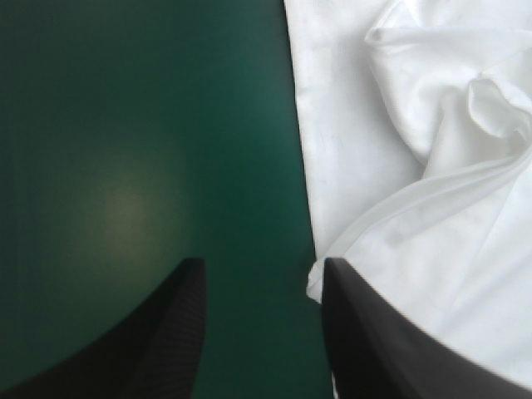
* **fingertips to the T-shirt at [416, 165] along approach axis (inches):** 4.8
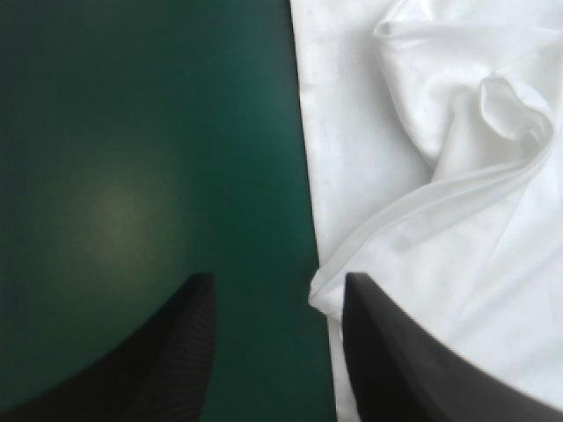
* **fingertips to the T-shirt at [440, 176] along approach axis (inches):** 4.4
